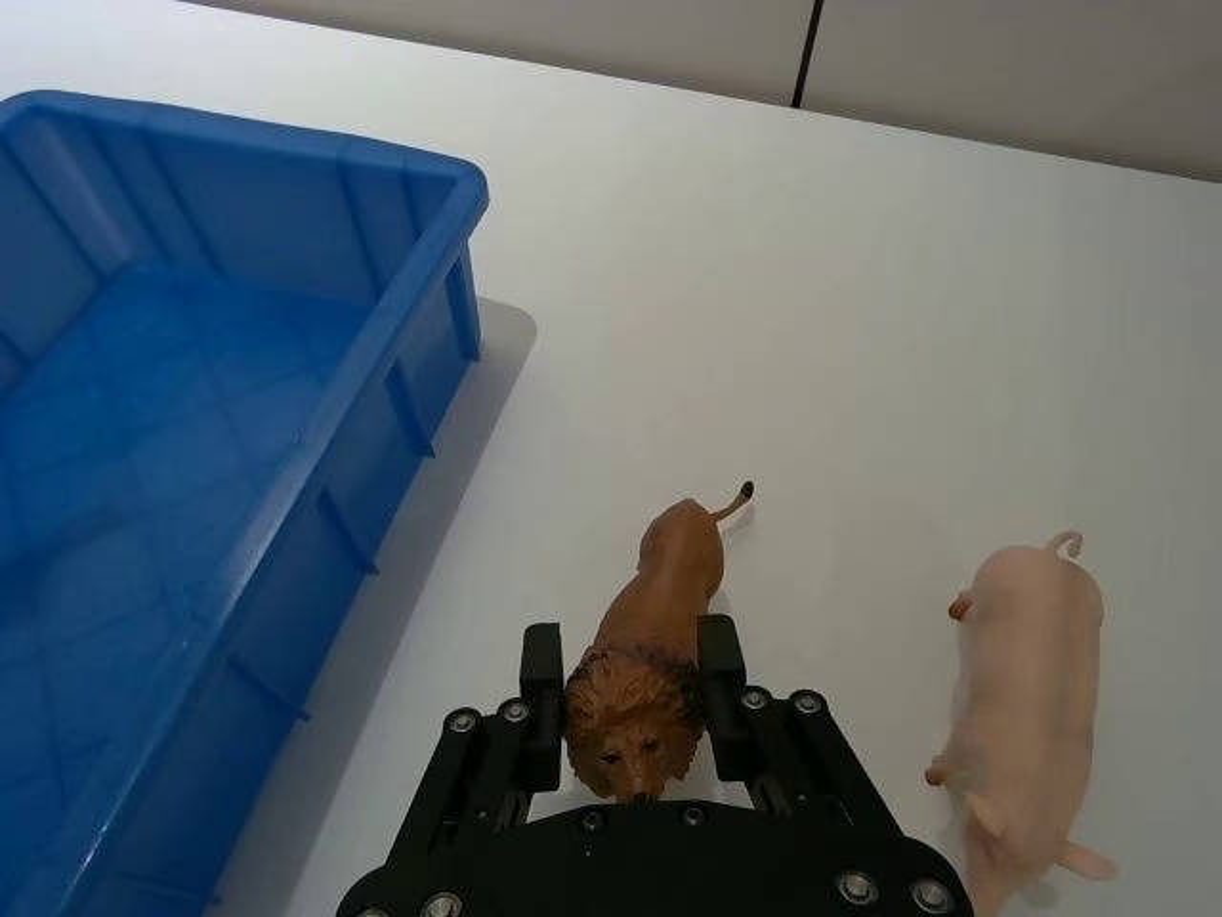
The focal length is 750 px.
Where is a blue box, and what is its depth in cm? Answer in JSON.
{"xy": [239, 323], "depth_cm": 29.7}
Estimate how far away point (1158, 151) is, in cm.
37.0
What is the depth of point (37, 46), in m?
0.425
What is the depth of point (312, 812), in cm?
20.1
